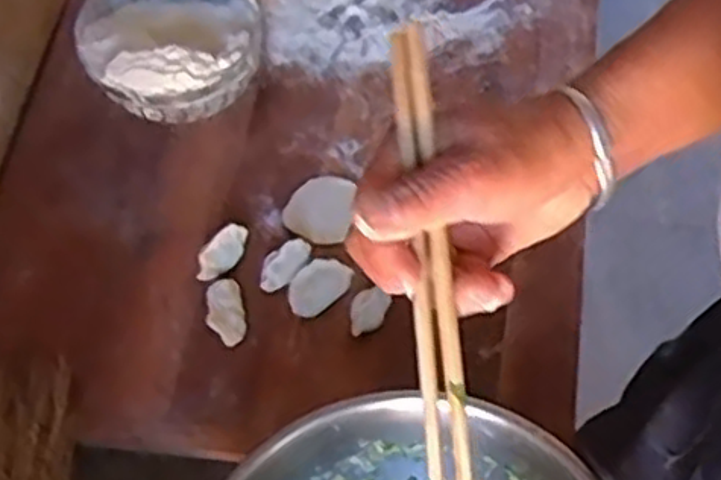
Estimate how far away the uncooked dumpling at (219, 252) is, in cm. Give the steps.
Edges: (246, 227), (197, 279)
Real span: about 5.5 cm
Apparent span = sqrt((246 - 197)^2 + (279 - 227)^2) = 71 px
Focal length: about 900 px
Depth = focal length * real span / apparent span = 900 * 5.5 / 71 = 69.7 cm
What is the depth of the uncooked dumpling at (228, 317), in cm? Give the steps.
Edges: (220, 279), (229, 347)
Real span: about 5.2 cm
Apparent span = sqrt((229 - 220)^2 + (347 - 279)^2) = 69 px
Depth = focal length * real span / apparent span = 900 * 5.2 / 69 = 67.8 cm
